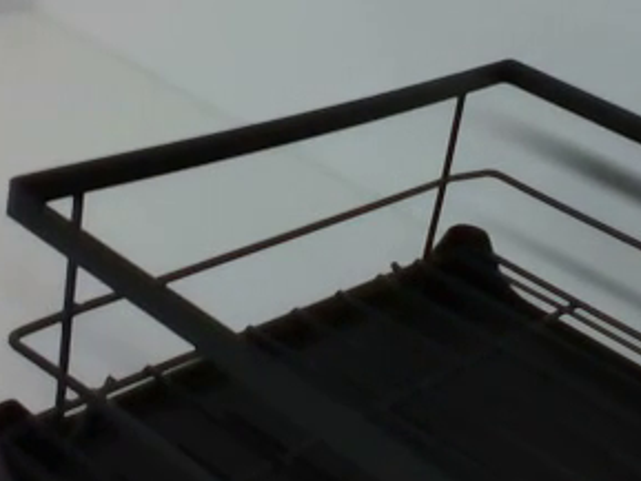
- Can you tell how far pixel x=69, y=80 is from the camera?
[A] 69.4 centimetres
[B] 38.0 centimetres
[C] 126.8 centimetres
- [A]
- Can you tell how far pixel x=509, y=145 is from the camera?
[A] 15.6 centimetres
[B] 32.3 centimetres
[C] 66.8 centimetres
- [C]
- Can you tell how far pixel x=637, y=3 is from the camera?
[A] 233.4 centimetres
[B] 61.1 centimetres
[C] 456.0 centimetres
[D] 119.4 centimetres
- [B]
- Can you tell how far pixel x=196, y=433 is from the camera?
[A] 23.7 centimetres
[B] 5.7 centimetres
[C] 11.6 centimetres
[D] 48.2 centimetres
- [D]
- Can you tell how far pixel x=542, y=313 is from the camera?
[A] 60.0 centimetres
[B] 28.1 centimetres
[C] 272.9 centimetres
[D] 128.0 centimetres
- [A]
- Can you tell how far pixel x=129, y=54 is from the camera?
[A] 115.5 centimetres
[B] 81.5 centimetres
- [B]
